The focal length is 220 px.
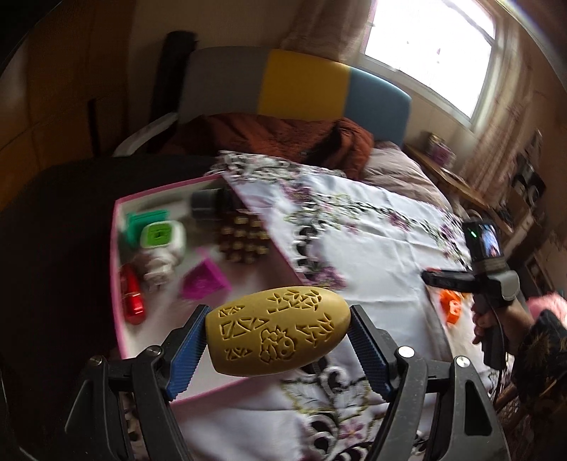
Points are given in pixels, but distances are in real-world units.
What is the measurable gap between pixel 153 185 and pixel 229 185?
16.3 centimetres

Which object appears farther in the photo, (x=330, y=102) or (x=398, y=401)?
(x=330, y=102)

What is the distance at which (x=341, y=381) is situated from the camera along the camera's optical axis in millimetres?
182

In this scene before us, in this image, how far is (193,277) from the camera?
7.90 inches

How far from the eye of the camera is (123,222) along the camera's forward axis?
0.273 metres

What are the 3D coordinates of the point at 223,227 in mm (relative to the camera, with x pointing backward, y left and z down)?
(-231, 60, -22)

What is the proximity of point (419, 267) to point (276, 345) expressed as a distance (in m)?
0.360

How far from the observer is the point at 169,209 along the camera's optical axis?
1.020 feet

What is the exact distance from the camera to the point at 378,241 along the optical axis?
1.180ft

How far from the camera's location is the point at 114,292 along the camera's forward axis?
172mm

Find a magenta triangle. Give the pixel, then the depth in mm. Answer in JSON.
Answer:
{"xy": [204, 280], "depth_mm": 199}

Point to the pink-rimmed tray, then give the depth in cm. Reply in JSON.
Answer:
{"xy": [117, 227], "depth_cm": 24.4}

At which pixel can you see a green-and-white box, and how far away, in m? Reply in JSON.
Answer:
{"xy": [163, 236], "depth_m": 0.217}

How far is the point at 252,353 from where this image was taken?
0.282ft

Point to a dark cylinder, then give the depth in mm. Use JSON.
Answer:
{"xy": [209, 204], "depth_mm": 275}

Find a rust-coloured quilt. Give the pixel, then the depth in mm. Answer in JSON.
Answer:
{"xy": [284, 135], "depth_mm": 720}

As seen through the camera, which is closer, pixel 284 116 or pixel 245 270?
pixel 245 270

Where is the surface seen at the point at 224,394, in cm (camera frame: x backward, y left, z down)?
(-15.7, 4.9, 13.0)

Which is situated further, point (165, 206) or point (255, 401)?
point (165, 206)

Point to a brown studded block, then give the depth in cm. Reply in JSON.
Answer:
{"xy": [243, 241], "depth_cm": 24.3}

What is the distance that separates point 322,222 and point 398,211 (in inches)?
9.79

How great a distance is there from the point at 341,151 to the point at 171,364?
74.0cm

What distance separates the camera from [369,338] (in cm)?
8.3
